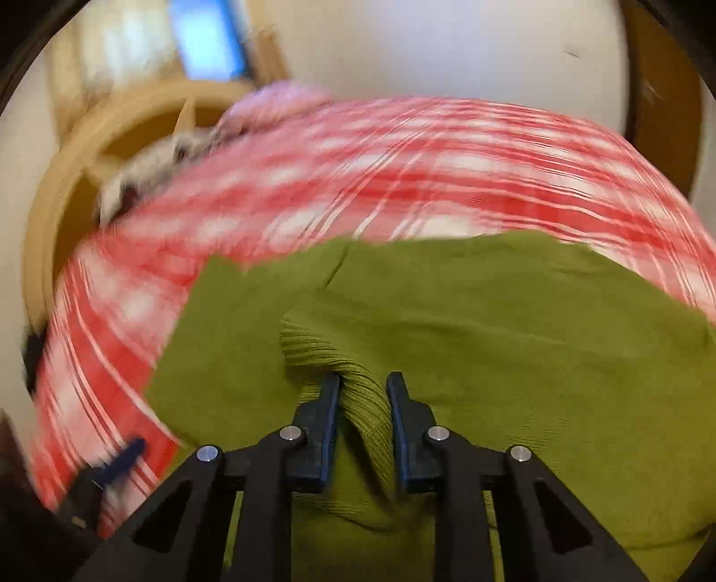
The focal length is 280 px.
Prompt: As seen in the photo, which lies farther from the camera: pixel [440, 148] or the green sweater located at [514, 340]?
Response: Pixel [440, 148]

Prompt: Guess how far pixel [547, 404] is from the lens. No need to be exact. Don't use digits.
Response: Eleven centimetres

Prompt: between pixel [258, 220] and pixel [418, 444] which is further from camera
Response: Pixel [258, 220]

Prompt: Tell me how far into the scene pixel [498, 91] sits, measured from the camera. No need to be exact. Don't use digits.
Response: One hundred twenty-four centimetres

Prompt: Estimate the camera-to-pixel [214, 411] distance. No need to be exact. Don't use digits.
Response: Thirteen centimetres

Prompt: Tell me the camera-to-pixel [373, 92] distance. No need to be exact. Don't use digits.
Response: One hundred fifty-six centimetres

